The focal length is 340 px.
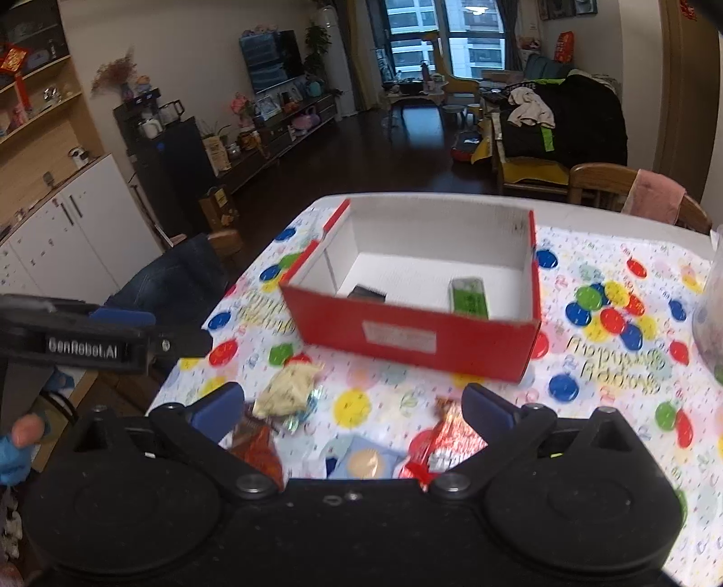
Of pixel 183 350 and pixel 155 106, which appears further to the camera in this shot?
pixel 155 106

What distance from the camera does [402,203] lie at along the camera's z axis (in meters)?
0.476

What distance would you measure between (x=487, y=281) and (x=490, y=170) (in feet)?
7.391

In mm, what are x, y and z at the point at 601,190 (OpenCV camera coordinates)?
(654, -314, 678)

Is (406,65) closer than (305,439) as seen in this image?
No

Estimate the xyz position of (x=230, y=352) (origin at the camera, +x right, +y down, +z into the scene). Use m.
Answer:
(-0.180, 0.063, 0.463)

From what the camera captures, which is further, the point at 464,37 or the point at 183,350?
the point at 464,37

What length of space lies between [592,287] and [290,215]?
2.153 meters

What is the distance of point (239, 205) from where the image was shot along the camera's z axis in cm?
263.3

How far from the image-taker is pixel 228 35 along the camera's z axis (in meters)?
2.320

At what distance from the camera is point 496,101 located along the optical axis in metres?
1.928

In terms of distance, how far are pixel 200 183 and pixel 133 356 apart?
2465mm

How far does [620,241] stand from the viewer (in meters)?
0.463

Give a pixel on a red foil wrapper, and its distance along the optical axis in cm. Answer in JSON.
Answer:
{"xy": [445, 440], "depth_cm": 28.9}

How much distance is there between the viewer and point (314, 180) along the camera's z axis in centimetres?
268.9

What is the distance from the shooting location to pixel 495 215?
42.6cm

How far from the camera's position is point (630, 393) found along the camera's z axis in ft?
0.943

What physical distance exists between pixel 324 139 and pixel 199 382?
375.3 centimetres

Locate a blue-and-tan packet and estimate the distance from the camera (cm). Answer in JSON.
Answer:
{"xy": [364, 461], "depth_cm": 29.6}
